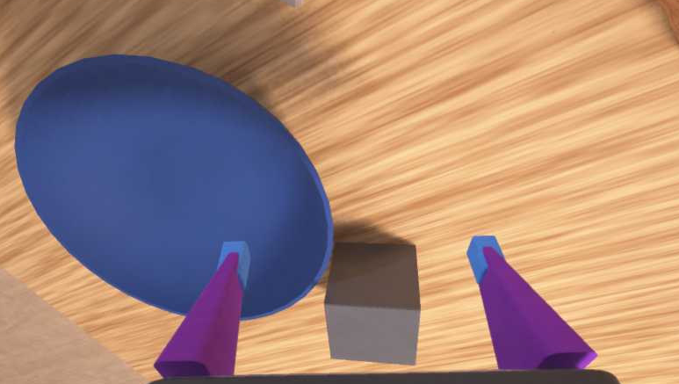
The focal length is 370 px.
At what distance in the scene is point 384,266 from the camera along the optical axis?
235mm

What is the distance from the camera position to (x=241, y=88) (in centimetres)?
20.4

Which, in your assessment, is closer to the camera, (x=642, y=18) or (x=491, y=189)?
(x=642, y=18)

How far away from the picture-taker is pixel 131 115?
0.694 ft

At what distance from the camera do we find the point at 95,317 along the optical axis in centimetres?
34.8

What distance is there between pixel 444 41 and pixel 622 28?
0.08 metres

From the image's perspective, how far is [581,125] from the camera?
195mm

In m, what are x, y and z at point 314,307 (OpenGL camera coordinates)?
(-0.020, -0.094, -0.301)

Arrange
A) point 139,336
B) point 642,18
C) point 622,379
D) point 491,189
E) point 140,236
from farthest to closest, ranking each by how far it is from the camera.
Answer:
point 139,336 > point 622,379 > point 140,236 > point 491,189 > point 642,18

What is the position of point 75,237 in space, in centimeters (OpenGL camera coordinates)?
(-17.0, -2.9, -23.5)

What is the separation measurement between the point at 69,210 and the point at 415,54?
8.93 inches

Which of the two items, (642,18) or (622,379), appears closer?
(642,18)

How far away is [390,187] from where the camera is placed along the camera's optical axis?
0.750ft

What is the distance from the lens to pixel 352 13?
17.7 centimetres

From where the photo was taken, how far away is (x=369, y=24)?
0.588ft

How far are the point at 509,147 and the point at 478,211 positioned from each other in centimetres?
4.5

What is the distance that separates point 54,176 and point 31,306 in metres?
1.94
